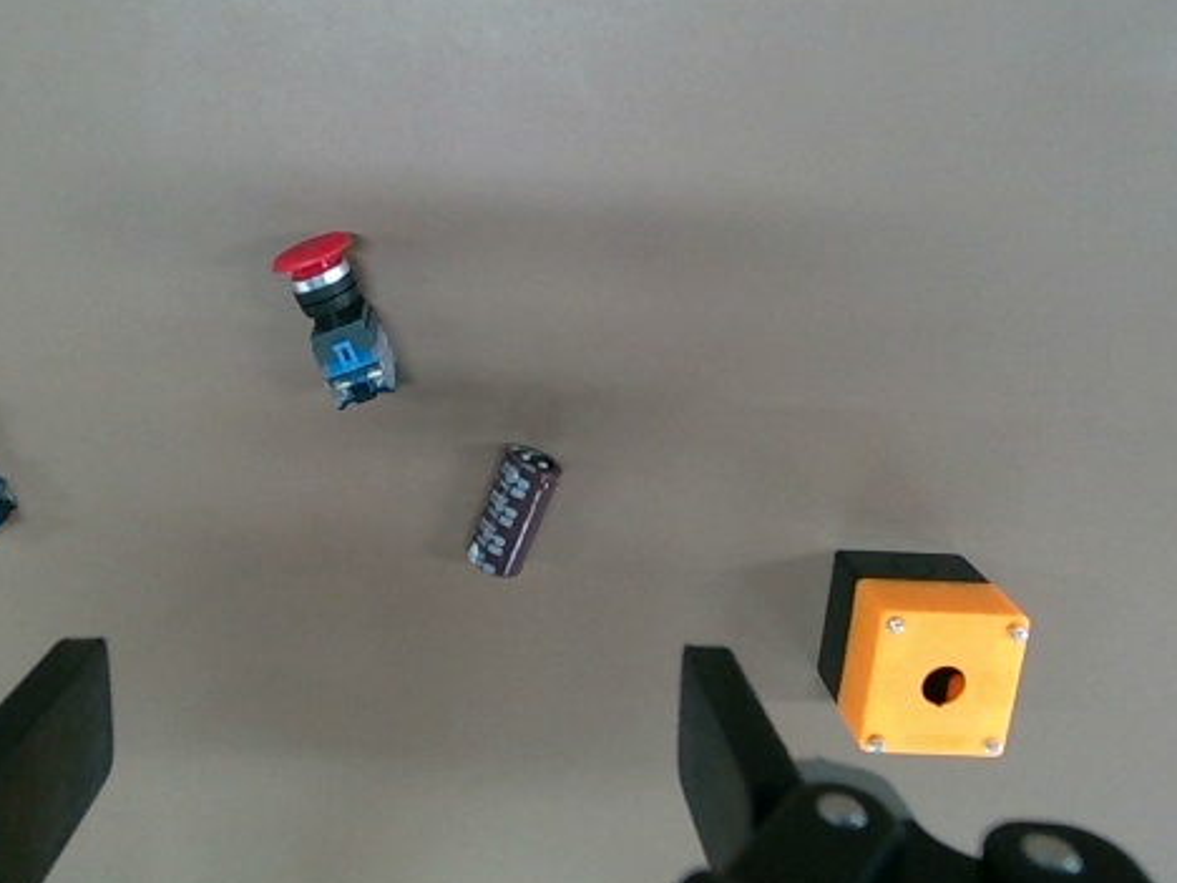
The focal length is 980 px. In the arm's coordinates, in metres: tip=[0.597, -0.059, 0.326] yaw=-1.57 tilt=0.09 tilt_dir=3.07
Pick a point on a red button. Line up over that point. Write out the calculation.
Red button: at (308, 260)
Going straight down, the gripper lands at: (444, 299)
Offset right in the image ≈ -0.062 m
Offset up in the image ≈ 0.025 m
Image right, in the arm's axes = (cos(yaw), sin(yaw)) = (cos(-1.57), sin(-1.57)) = (0.001, -1.000)
Image up, in the arm's axes = (-sin(yaw), cos(yaw)) = (1.000, 0.001)
Move = offset right × image right + offset up × image up = -0.062 × (0.001, -1.000) + 0.025 × (1.000, 0.001) = (0.025, 0.062) m
Goal = tip + move = (0.597, -0.059) + (0.025, 0.062) = (0.622, 0.003) m
Length of the move = √(0.025² + 0.062²) = 0.067 m
Already lined up (within 0.02 m)? 0.067 ≥ 0.02, so no
